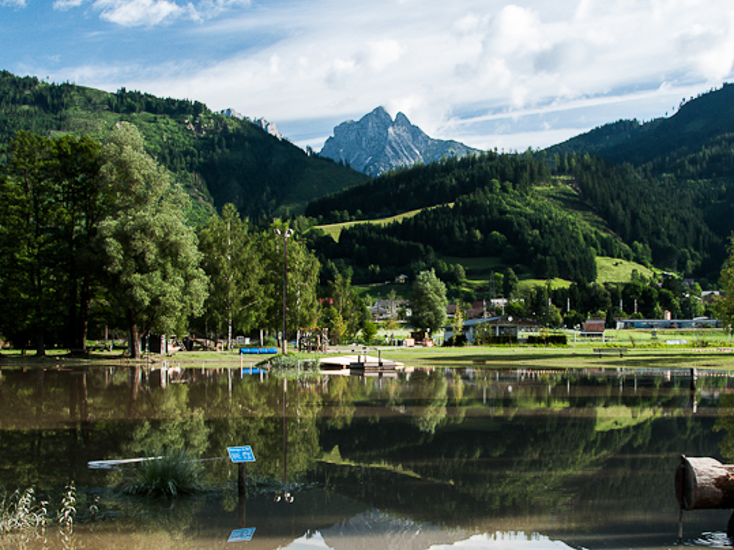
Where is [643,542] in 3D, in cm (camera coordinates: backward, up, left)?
(-832, -307, -317)

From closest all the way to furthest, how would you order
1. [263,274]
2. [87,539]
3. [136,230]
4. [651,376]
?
[87,539], [651,376], [136,230], [263,274]

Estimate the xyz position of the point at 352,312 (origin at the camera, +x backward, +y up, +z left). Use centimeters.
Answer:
(-7494, -386, 157)

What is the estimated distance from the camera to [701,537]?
8595 millimetres

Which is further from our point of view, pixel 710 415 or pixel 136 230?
pixel 136 230

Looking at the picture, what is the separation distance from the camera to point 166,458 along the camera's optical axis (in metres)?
11.1

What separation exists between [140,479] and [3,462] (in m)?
3.52

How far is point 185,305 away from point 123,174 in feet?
28.2

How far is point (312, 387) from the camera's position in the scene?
92.9ft

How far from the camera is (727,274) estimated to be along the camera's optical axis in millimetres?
45992

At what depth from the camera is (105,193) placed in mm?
43329

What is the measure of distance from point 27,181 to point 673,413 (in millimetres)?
40660

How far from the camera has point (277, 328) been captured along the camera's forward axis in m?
57.4

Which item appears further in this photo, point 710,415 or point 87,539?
point 710,415

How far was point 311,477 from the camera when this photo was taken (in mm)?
11959

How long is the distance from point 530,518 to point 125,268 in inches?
1370

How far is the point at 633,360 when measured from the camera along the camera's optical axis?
144 ft

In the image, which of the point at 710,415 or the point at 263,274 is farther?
the point at 263,274

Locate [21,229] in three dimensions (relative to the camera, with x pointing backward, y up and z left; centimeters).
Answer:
(-4403, 277, 2095)

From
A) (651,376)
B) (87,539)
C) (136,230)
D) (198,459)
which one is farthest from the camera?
(136,230)

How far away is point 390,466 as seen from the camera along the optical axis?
42.5 feet

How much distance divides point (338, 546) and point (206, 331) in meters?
53.6

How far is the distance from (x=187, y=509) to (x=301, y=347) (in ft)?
174
